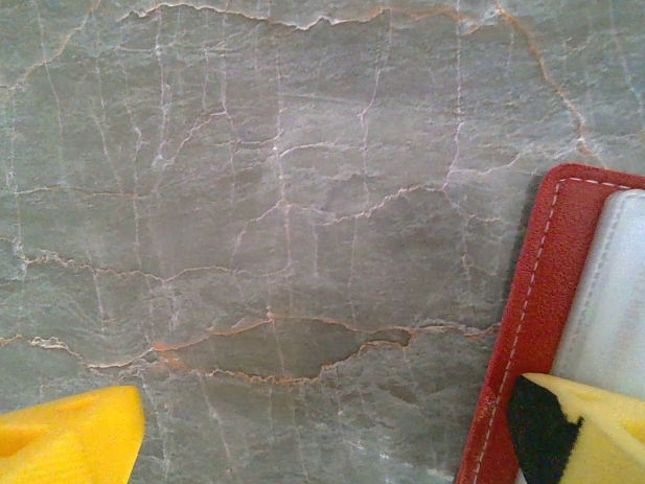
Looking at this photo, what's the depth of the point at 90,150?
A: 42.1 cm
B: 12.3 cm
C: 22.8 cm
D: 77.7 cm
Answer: B
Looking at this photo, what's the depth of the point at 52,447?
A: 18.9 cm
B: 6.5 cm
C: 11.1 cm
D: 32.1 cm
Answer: B
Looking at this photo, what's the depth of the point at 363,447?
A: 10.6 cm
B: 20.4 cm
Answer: A
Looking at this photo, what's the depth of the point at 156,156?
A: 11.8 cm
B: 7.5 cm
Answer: A
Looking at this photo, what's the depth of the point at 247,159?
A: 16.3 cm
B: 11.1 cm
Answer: B
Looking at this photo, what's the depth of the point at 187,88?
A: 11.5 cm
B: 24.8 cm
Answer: A
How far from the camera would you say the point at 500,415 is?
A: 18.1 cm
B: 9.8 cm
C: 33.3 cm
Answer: B
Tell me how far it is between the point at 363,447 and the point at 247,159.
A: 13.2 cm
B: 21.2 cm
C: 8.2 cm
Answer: C
